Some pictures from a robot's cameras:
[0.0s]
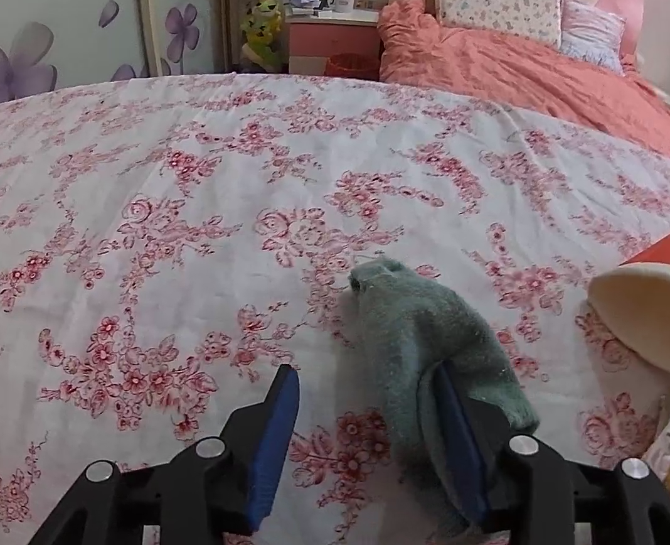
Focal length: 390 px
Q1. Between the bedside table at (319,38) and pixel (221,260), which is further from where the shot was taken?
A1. The bedside table at (319,38)

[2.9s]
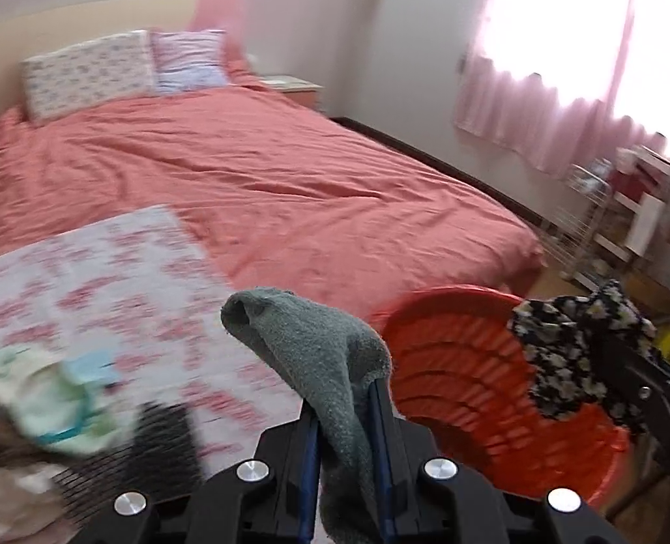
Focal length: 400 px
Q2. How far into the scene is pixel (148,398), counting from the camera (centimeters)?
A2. ~24.5 cm

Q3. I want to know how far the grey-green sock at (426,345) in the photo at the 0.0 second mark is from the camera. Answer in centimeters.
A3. ~11.5 cm

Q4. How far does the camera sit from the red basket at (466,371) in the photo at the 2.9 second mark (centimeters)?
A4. ~46.7 cm

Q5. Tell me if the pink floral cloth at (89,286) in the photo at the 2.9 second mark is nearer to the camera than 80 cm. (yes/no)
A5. Yes

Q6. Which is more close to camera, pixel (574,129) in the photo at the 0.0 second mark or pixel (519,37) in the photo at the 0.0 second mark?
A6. Pixel (574,129) in the photo at the 0.0 second mark

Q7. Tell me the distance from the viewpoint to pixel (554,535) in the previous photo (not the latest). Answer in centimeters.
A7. ~4.6 cm

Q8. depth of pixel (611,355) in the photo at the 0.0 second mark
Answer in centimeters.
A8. ~13.9 cm

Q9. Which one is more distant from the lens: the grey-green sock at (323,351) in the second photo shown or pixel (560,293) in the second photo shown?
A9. Pixel (560,293) in the second photo shown

